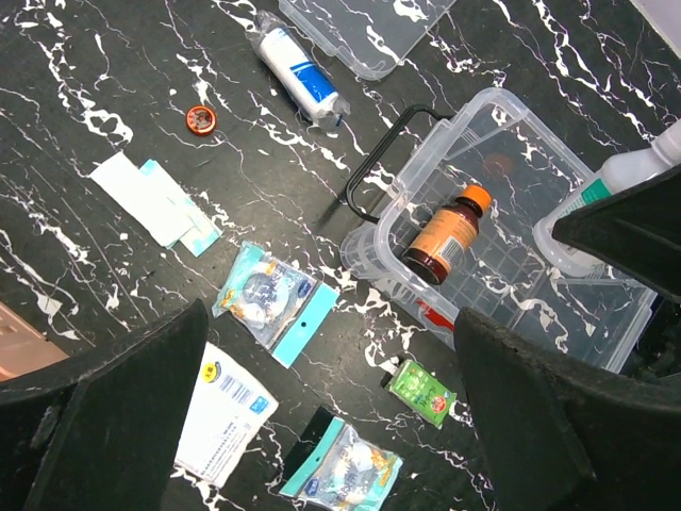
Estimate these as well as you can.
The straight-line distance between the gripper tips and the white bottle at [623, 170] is one hundred eighty-four millimetres.
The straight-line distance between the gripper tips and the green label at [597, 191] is one hundred seventy-seven millimetres.
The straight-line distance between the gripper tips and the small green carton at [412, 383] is two hundred sixty-five millimetres.
